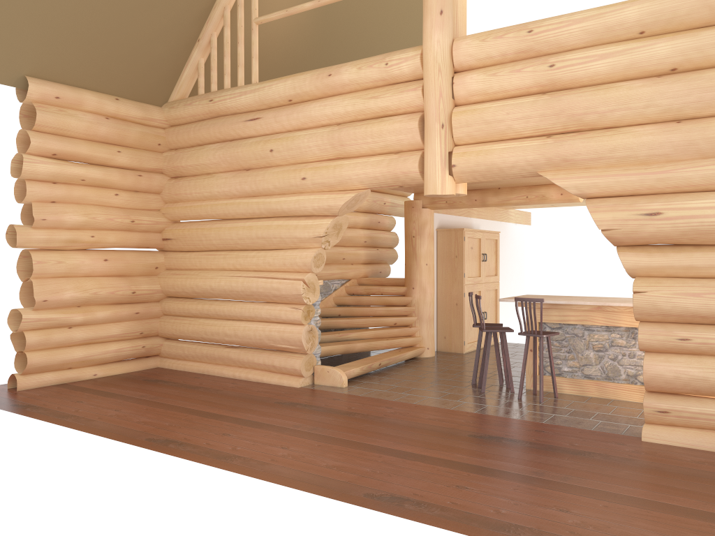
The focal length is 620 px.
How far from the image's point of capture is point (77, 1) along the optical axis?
331 inches

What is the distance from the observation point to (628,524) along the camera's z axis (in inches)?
167

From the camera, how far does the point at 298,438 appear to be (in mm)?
6277

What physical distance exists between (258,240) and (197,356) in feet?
7.35

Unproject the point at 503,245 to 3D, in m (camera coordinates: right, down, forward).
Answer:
(3.55, -0.55, 15.11)

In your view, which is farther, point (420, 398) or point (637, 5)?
point (420, 398)

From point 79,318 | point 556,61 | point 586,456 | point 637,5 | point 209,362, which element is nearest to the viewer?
point 586,456

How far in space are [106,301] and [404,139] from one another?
17.4 feet

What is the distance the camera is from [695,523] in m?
4.25

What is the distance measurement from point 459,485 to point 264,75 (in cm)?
884

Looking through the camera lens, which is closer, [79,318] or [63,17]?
[63,17]

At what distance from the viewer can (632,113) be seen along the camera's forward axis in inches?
248

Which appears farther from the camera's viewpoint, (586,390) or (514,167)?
(586,390)

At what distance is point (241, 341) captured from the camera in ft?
30.9

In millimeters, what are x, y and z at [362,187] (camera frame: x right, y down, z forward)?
(61, -1078, 8274)

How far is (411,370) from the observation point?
10.1 meters

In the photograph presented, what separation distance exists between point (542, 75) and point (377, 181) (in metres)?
2.38

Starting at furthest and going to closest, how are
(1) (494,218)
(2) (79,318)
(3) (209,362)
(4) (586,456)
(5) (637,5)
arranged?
(1) (494,218)
(3) (209,362)
(2) (79,318)
(5) (637,5)
(4) (586,456)

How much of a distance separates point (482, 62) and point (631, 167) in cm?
214

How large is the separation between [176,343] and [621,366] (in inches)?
271

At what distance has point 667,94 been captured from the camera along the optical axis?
20.0ft

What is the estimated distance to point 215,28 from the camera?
996 cm

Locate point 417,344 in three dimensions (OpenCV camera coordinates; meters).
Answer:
(1.10, 1.41, 11.41)
